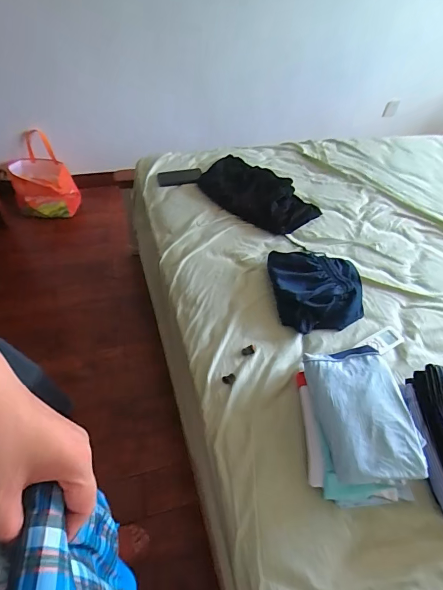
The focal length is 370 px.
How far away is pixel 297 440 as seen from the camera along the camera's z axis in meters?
0.712

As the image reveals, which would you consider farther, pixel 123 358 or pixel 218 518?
pixel 123 358

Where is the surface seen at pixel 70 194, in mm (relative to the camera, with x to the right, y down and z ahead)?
(-681, -452, 1649)

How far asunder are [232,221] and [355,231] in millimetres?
377

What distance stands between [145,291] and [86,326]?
0.855ft

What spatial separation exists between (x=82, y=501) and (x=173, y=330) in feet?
2.121

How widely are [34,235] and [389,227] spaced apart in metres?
1.420

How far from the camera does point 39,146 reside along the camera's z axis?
5.265 feet

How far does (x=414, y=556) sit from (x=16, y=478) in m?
0.654

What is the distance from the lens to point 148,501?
106.2cm

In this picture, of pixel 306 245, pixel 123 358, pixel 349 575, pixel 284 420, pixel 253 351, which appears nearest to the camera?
pixel 349 575

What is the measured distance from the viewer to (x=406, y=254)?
1.064 meters

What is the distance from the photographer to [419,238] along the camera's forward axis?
3.659ft

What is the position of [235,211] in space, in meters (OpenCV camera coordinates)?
(0.043, -0.256, 1.115)

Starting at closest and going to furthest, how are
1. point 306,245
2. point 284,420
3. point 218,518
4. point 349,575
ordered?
point 349,575 → point 218,518 → point 284,420 → point 306,245

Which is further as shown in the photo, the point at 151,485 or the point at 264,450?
the point at 151,485

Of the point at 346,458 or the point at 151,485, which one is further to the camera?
the point at 151,485

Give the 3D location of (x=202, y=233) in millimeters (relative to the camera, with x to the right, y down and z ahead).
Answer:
(-54, -177, 1057)

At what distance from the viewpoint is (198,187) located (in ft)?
3.813

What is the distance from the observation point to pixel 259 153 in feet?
4.420

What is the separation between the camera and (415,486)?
0.662 metres

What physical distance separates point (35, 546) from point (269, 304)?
2.397ft

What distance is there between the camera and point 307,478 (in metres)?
0.661
